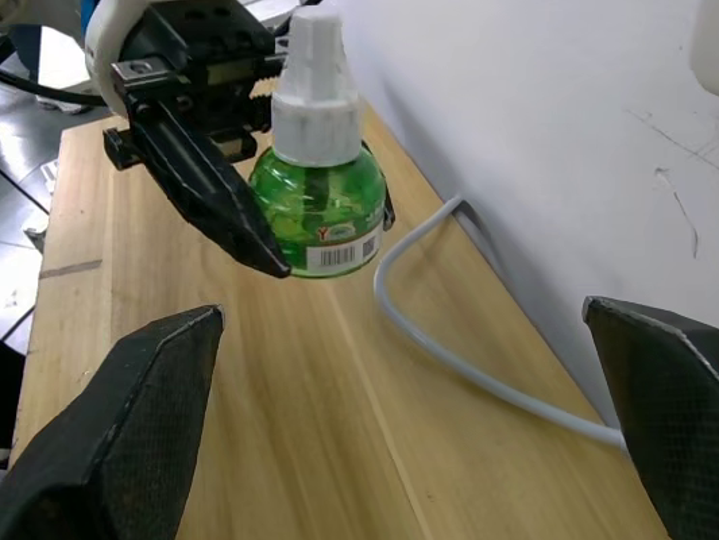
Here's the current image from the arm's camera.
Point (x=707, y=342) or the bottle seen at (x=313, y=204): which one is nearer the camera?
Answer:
Closer: point (x=707, y=342)
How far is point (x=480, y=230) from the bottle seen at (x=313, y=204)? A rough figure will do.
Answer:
My estimate is 277 mm.
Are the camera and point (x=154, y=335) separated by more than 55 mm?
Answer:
Yes.
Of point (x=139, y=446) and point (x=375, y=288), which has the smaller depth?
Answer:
Point (x=139, y=446) is closest.
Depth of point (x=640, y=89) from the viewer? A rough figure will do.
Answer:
That's 203 mm.
